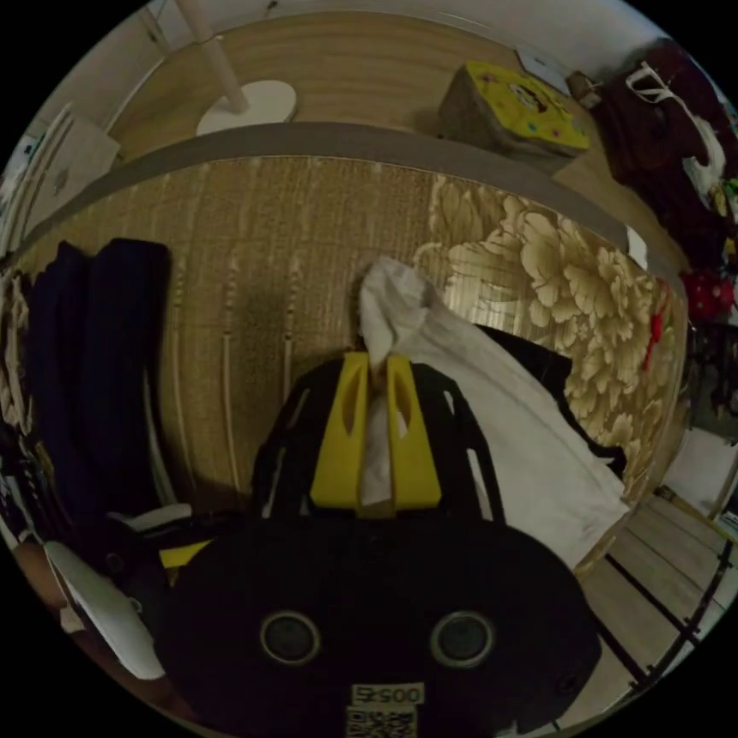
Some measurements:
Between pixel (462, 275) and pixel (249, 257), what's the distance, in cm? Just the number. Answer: 18.7
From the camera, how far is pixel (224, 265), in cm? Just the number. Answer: 18.4
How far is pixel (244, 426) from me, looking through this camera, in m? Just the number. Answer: 0.208
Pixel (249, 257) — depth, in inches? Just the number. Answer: 7.2
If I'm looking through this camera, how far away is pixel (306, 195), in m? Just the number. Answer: 0.174
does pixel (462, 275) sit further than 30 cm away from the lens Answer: nope
